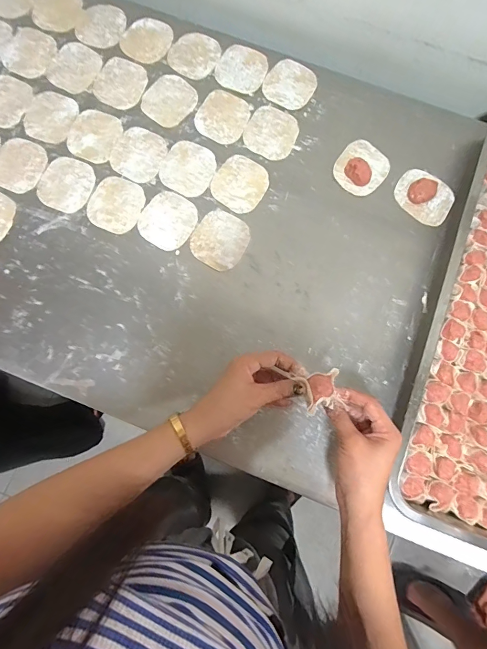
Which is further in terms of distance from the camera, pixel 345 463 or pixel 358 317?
pixel 358 317

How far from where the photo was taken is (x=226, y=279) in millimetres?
530

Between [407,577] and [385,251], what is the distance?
3.512 ft

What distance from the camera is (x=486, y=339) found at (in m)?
0.49

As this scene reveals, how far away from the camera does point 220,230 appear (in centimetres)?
54.3

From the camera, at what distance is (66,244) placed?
543 millimetres

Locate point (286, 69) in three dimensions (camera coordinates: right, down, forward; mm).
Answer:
(68, -400, 600)

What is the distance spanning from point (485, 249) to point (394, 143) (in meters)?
0.21

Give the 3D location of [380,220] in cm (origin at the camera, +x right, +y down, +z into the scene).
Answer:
(19.8, -15.0, 55.3)

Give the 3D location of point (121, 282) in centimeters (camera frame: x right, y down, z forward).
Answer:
(-16.8, -5.8, 52.9)

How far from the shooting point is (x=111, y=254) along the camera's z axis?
1.769 feet

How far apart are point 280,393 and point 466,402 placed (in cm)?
24.1

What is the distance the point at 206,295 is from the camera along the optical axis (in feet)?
1.73

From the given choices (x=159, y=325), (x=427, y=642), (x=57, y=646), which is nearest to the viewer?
(x=57, y=646)

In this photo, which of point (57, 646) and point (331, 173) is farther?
point (331, 173)

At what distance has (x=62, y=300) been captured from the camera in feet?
1.73

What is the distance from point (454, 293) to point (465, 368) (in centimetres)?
9.7

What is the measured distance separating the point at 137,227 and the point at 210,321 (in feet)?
0.56

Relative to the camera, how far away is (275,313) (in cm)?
52.3

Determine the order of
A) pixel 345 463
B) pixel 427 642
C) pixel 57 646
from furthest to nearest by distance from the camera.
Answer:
pixel 427 642
pixel 345 463
pixel 57 646

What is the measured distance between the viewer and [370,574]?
13.07 inches

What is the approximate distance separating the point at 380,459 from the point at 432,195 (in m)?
0.39

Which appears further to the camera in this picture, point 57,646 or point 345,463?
point 345,463
